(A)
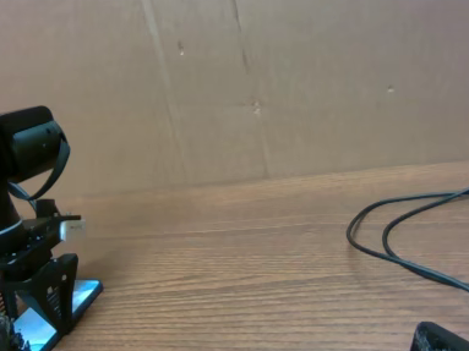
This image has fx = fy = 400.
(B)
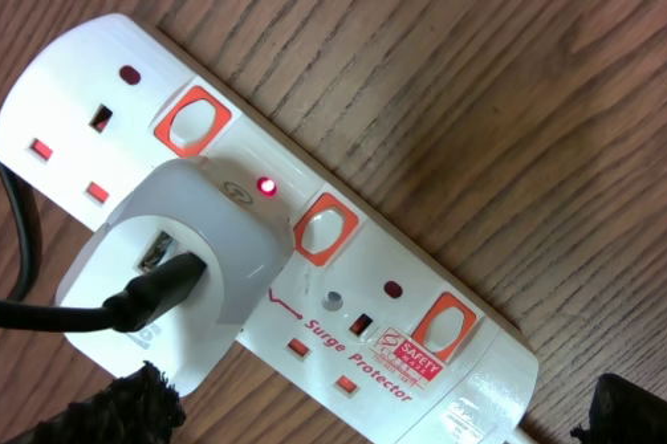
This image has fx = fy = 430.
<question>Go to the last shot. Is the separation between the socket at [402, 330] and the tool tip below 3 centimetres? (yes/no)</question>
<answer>no</answer>
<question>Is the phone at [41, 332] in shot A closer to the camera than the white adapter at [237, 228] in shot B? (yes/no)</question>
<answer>no</answer>
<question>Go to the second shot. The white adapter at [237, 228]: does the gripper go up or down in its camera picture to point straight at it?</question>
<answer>up</answer>
